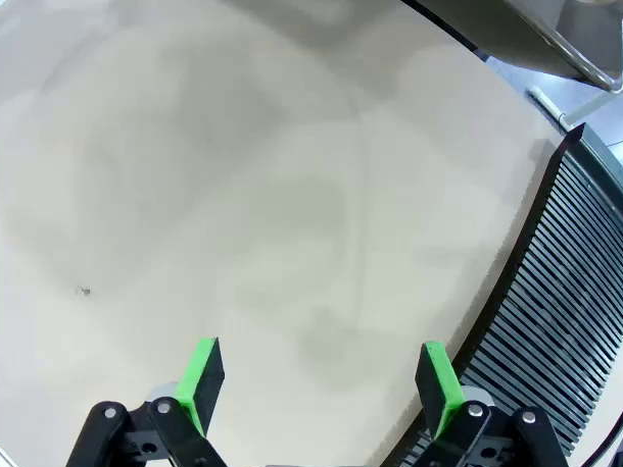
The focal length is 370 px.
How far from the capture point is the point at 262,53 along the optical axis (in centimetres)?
29.7

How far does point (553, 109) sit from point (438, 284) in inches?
65.60

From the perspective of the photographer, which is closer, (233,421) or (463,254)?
(233,421)

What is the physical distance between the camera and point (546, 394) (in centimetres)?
25.3

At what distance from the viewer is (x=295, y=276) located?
0.27 metres

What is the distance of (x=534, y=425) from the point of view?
77 millimetres

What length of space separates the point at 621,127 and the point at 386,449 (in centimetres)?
214.1

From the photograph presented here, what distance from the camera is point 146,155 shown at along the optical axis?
265 millimetres

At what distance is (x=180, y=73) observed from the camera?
0.925ft

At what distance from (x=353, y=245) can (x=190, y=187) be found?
132 millimetres

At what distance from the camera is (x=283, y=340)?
255mm

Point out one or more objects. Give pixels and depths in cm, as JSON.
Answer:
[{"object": "rack", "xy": [570, 288], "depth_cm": 27.4}]

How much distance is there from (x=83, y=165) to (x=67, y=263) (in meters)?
0.08

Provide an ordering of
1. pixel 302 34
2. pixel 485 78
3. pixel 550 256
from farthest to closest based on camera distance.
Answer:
1. pixel 485 78
2. pixel 302 34
3. pixel 550 256

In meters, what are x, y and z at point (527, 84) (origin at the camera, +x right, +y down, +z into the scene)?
(1.025, -0.723, 1.433)

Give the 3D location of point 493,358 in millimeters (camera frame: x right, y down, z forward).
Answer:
(144, 98, 253)

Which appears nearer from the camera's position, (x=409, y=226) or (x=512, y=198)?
(x=409, y=226)

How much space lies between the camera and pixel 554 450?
67 millimetres
